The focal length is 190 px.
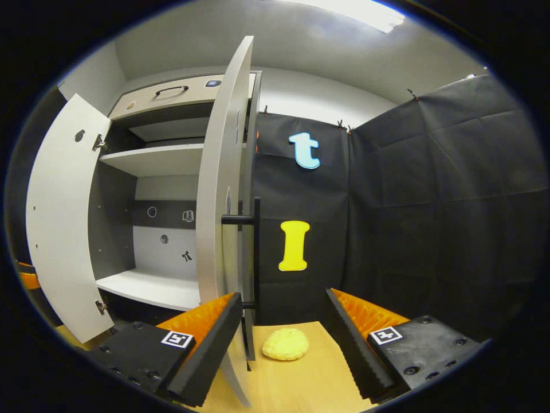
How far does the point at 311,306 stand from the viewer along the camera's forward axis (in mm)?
955

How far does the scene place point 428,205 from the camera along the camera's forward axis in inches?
23.35

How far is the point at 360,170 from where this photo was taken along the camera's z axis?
103.1 cm

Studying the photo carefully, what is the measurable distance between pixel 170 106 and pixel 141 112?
0.111 m

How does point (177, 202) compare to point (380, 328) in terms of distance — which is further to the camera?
point (177, 202)

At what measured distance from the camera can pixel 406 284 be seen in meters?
0.620

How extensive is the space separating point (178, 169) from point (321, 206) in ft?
2.540

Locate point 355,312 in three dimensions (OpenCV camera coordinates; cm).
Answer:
(5.1, 7.7, 9.1)

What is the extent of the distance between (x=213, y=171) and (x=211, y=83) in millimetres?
495

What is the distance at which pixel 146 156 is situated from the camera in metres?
0.419

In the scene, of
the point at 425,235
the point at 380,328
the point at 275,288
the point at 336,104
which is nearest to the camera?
the point at 380,328

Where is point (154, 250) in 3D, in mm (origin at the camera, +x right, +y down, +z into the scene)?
(-487, 200, 608)

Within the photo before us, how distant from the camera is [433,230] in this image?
1.810 feet

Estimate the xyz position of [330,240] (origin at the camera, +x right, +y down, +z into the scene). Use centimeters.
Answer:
(32.1, 22.4, 101.4)

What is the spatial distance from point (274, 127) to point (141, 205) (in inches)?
34.99

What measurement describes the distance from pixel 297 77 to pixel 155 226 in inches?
70.74

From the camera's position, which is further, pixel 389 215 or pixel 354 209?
pixel 354 209

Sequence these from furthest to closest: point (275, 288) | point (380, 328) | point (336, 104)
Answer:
point (336, 104), point (275, 288), point (380, 328)

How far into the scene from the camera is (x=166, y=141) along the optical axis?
652 millimetres

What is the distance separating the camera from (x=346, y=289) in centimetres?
95.8

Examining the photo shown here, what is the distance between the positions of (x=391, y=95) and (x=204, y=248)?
312.8cm

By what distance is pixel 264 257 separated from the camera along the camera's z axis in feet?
3.097

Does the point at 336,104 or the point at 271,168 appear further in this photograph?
the point at 336,104
